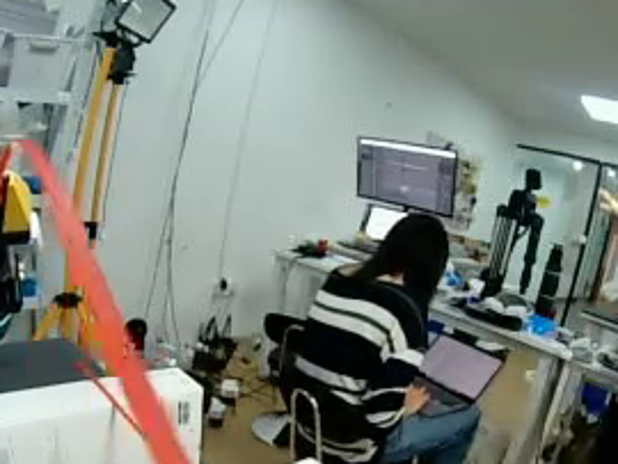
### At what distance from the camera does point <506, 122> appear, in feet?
about 18.2 feet

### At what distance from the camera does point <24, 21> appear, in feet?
about 6.2 feet

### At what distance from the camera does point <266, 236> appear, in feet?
about 11.0 feet

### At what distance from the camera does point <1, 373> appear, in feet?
about 2.1 feet

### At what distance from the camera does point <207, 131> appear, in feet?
about 9.5 feet

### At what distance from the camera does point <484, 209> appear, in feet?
about 18.0 feet

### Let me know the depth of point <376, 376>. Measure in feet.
about 3.7 feet

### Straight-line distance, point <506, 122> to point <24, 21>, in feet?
about 17.1 feet

